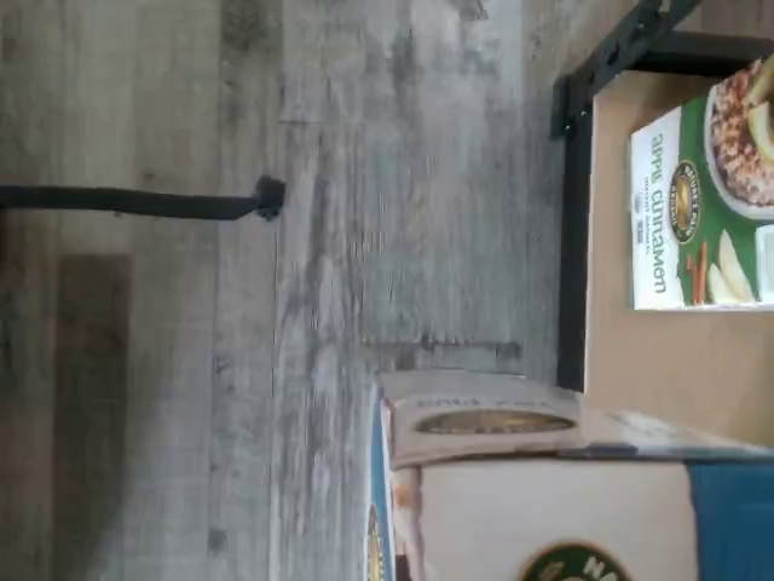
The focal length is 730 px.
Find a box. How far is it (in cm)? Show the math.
Pixel: (703, 160)
Edge pixels: (702, 97), (702, 308)
Apparent span = 308 - 97 = 211 px
Actual span ≈ 12.1 cm
Depth = focal length * actual span / apparent span = 730 * 12.1 / 211 = 41.9 cm
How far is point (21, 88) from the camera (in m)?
0.584
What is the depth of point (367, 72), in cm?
60.2
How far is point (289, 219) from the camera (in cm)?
59.1
